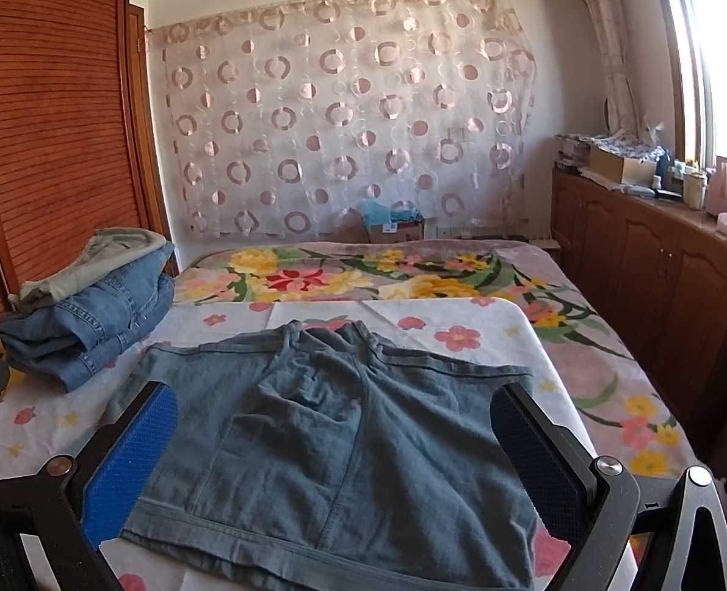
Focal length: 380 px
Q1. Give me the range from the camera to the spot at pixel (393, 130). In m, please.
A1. About 2.28 m.

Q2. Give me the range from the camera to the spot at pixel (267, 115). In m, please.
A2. About 2.28 m.

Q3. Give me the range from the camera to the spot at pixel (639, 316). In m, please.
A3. About 1.40 m.

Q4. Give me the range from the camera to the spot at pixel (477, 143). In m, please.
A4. About 2.25 m.

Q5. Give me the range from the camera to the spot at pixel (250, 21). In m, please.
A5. About 2.01 m.

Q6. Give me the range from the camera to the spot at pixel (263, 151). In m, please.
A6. About 2.38 m.

